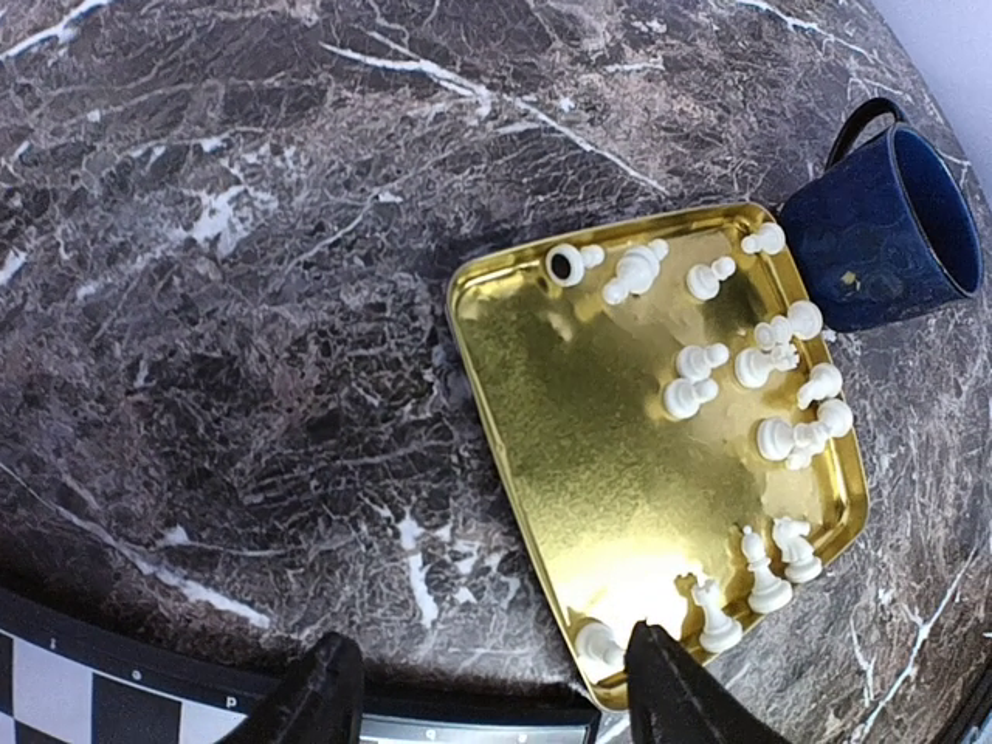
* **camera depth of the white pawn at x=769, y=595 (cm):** 18.5
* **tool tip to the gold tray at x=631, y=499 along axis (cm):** 9.3
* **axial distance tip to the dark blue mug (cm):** 12.7
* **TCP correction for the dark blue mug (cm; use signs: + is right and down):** [+16.8, -7.0]
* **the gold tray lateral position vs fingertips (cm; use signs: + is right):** +5.3
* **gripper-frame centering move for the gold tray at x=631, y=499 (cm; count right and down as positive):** [+5.3, +3.3]
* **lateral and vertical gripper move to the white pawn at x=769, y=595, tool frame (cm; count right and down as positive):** [+11.5, +7.2]
